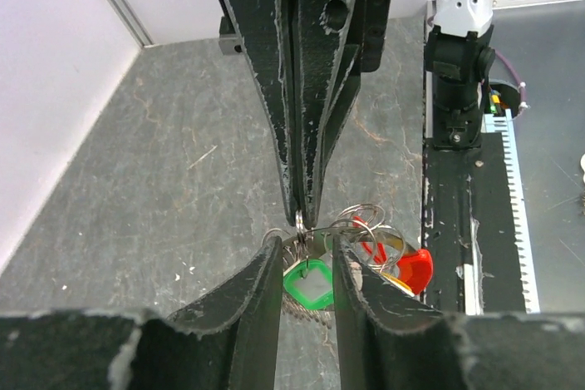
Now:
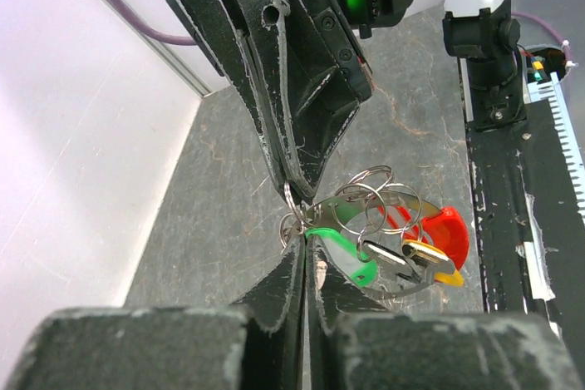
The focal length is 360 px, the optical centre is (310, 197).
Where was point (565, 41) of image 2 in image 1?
[522, 83]
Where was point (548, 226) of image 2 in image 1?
[487, 252]
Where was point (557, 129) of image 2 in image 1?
[506, 162]
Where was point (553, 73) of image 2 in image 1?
[507, 110]
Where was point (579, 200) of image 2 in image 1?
[517, 233]
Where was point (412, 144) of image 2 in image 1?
[370, 148]
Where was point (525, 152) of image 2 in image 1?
[476, 178]
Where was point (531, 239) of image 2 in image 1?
[471, 263]
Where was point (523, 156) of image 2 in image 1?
[473, 182]
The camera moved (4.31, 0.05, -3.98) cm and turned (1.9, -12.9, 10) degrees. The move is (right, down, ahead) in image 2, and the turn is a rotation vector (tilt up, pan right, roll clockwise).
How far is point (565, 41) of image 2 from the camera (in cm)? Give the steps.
In image 1: (522, 83)
Lens distortion: small
Without the rotation = (522, 83) rotated by (-1.9, 12.9, -10) degrees = (618, 29)
Parallax in x = 618 - 565 = 53 px
Pixels from centre = 618 - 310 = 308 px
Depth = (focal length × move right - pixels from centre × move ahead) / parallax = (360 × 4.31 - 308 × (-3.98)) / 53 = (1551.6 - (-1225.84)) / 53 = 2777.44 / 53 = 52.4 cm
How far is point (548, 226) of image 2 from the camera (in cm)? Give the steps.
In image 1: (487, 252)
Lens distortion: small
Without the rotation = (487, 252) rotated by (-1.9, 12.9, -10) degrees = (613, 229)
Parallax in x = 613 - 548 = 65 px
Pixels from centre = 613 - 310 = 303 px
Depth = (focal length × move right - pixels from centre × move ahead) / parallax = (360 × 4.31 - 303 × (-3.98)) / 65 = (1551.6 - (-1205.94)) / 65 = 2757.54 / 65 = 42.4 cm
